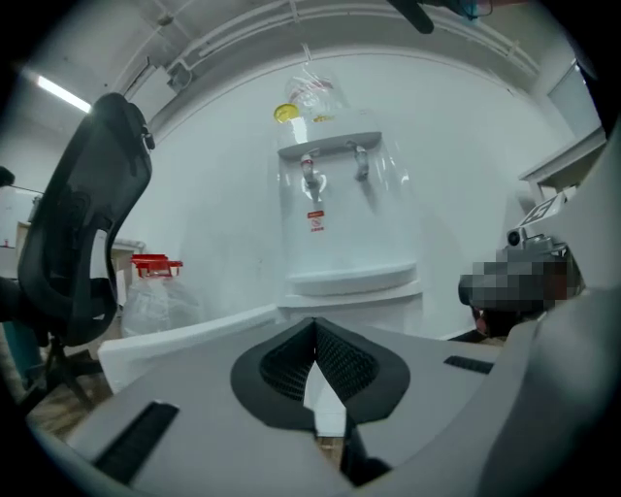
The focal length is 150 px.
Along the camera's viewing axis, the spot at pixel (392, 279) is 21.9 cm out.
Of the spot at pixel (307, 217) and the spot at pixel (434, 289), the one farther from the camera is the spot at pixel (434, 289).
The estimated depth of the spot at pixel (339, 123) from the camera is 27.6 cm.
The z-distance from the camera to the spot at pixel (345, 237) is 28.6 cm.
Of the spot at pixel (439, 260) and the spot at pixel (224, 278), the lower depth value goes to the spot at pixel (439, 260).
